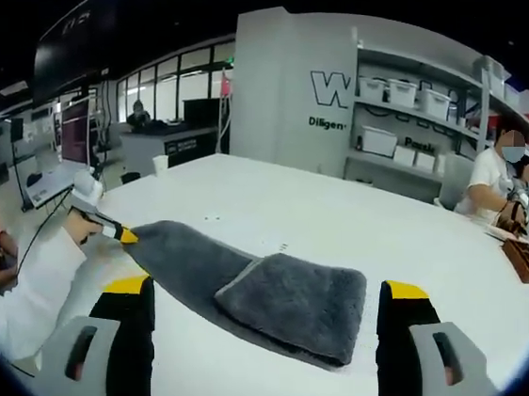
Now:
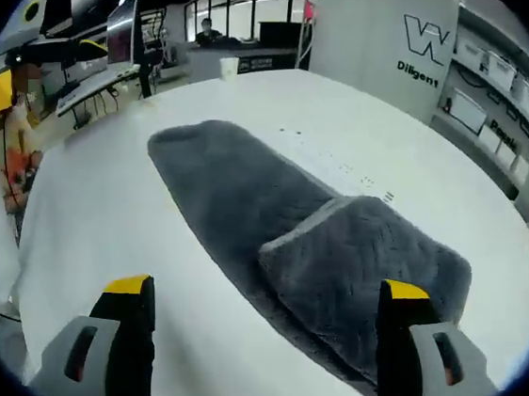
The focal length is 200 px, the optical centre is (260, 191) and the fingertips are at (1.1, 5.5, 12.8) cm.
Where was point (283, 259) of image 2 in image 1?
[229, 297]
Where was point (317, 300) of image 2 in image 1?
[254, 313]
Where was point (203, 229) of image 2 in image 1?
[179, 292]
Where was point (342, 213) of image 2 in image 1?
[258, 267]
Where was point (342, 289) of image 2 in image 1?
[267, 305]
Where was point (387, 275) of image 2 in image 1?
[294, 294]
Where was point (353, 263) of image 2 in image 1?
[270, 291]
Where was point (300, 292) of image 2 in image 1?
[243, 310]
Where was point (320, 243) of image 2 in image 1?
[248, 285]
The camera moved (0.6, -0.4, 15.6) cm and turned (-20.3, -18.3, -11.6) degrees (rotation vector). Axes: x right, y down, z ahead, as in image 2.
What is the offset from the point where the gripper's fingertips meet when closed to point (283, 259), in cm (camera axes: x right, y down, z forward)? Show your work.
Same point in image 1: (229, 297)
Lens distortion: too large to triangulate
Estimated depth ≈ 15.9 cm
Right of the camera ≈ 2.0 cm
Down from the camera ≈ 5.7 cm
Offset = (right, down, depth) − fingertips = (2.0, 5.7, 15.9) − (1.1, 5.5, 12.8) = (0.9, 0.2, 3.1) cm
Between the fingers? no
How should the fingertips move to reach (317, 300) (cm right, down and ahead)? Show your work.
Same point in image 1: (254, 313)
Lens distortion: too large to triangulate
Estimated depth ≈ 13.7 cm
Right of the camera ≈ 4.5 cm
Down from the camera ≈ 8.7 cm
Offset = (right, down, depth) − fingertips = (4.5, 8.7, 13.7) − (1.1, 5.5, 12.8) = (3.4, 3.2, 0.9) cm
Between the fingers? no
